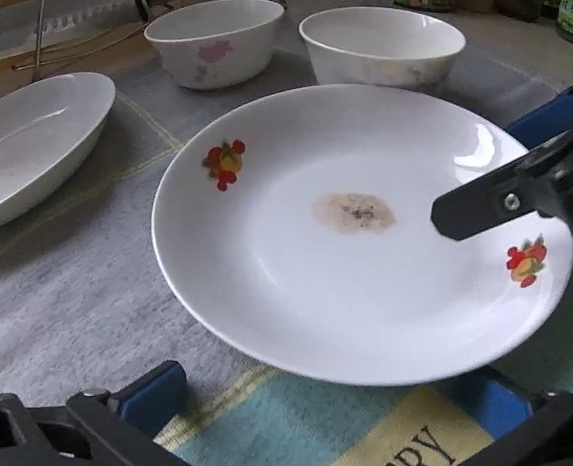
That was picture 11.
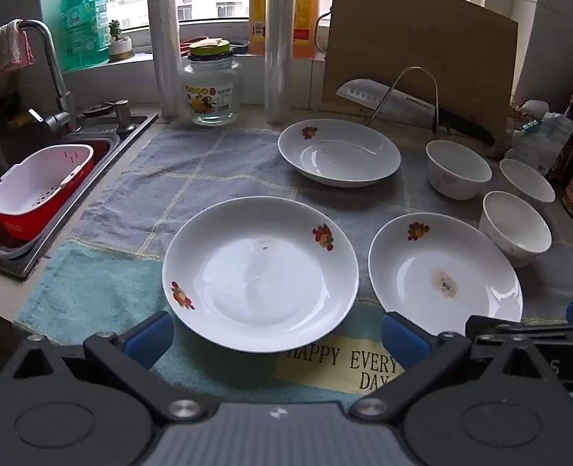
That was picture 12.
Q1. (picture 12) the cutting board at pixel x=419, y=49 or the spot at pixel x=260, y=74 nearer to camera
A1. The cutting board at pixel x=419, y=49

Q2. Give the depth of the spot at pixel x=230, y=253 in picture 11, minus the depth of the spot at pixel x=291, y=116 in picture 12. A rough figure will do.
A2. -39 centimetres

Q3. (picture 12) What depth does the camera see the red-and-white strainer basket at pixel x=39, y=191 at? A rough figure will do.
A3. 45 centimetres

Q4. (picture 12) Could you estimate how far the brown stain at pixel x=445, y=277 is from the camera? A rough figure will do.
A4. 31 centimetres

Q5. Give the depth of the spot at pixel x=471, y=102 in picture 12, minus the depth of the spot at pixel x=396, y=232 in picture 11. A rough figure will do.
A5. 26 centimetres

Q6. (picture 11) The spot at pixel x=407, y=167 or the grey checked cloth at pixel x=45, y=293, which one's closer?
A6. The grey checked cloth at pixel x=45, y=293

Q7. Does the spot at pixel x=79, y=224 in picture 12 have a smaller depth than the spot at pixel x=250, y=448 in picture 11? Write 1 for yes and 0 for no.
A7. 0

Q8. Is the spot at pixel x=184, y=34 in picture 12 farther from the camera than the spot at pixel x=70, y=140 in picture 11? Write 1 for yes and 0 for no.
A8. 1

